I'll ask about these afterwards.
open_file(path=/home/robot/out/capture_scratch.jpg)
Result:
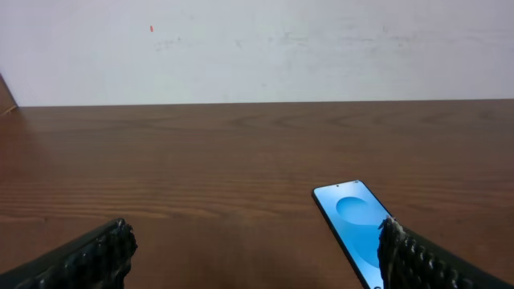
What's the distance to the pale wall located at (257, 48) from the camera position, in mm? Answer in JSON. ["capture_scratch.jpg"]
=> {"result_mm": 551}
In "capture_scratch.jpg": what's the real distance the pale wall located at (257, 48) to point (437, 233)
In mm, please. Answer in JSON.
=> {"result_mm": 449}
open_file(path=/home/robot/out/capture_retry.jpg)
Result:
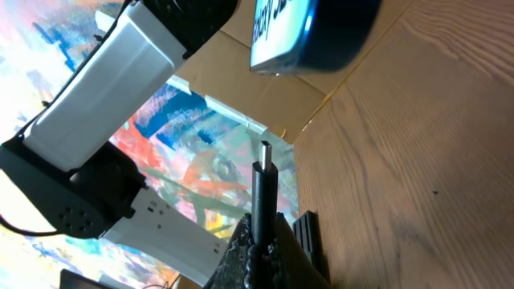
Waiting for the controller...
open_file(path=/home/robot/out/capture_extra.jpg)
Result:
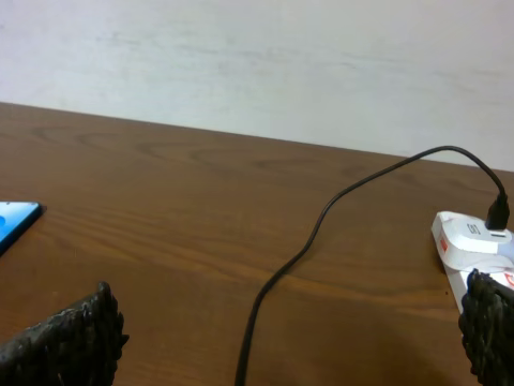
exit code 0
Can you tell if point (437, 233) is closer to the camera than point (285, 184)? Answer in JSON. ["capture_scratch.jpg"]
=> {"result": true}
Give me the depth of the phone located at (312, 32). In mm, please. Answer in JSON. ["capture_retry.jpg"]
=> {"result_mm": 32}
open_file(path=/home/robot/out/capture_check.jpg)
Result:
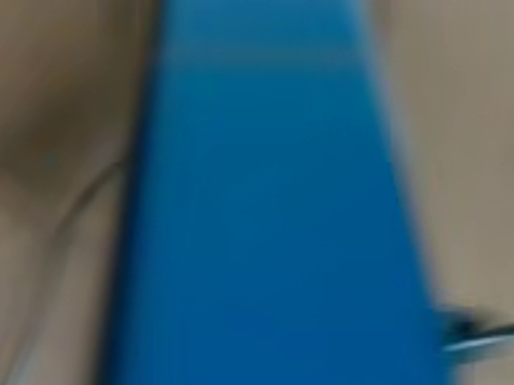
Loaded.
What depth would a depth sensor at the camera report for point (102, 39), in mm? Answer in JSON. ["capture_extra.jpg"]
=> {"result_mm": 615}
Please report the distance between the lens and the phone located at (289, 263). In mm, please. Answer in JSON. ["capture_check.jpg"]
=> {"result_mm": 80}
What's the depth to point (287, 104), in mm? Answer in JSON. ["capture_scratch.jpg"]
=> {"result_mm": 606}
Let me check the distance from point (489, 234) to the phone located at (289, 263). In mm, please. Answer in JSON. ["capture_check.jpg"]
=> {"result_mm": 958}
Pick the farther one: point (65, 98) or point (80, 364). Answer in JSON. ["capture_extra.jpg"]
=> {"result": "point (65, 98)"}
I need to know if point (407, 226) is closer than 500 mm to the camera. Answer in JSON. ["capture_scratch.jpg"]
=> {"result": true}
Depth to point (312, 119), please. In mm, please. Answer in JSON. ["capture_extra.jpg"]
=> {"result_mm": 596}
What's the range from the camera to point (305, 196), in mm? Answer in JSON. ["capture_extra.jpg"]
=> {"result_mm": 464}
